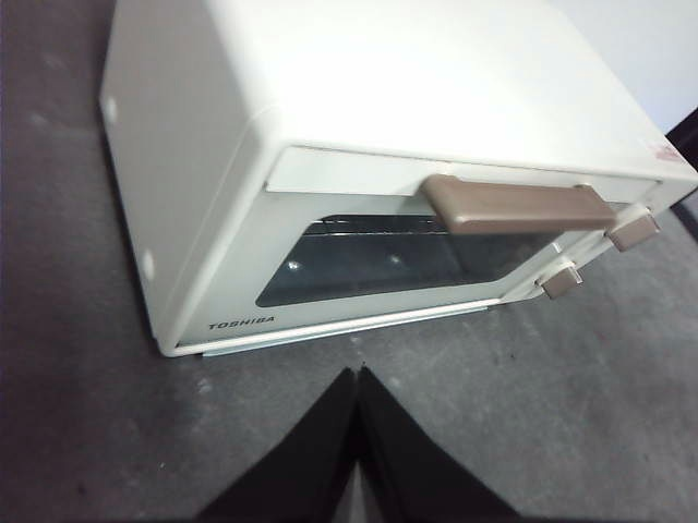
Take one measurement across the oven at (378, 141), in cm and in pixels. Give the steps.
True size ≈ 38.5 cm
Edge pixels: (119, 186), (633, 98)
Size in the image = √((633 - 119)² + (186 - 98)²) = 521 px
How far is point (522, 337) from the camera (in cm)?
49.8
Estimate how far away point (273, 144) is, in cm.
16.6
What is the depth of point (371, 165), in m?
0.193
